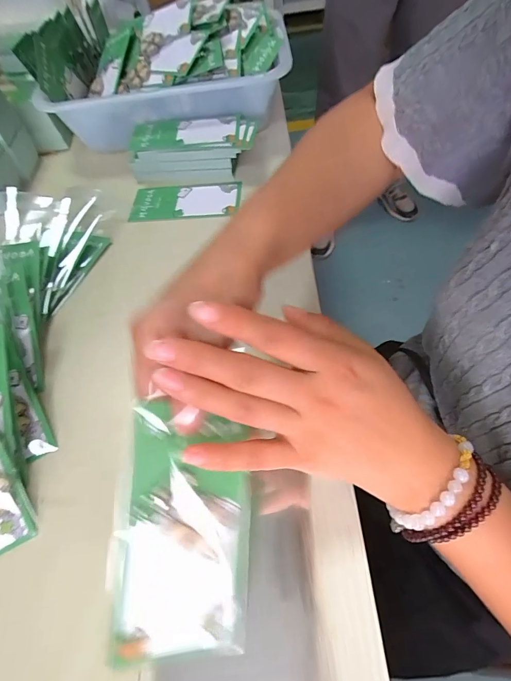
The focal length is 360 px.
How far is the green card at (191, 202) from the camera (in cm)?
45.0
